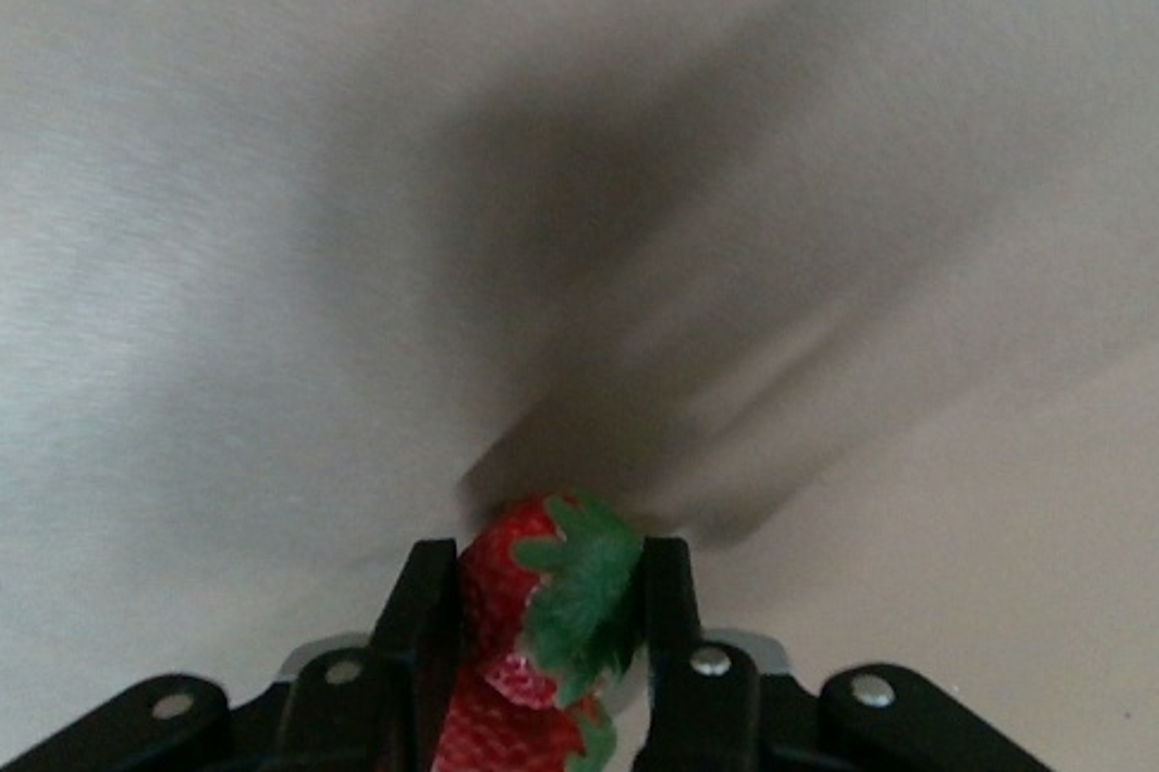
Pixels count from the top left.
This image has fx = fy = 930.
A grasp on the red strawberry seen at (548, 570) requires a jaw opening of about 3cm.
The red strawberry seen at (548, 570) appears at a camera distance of 15cm.
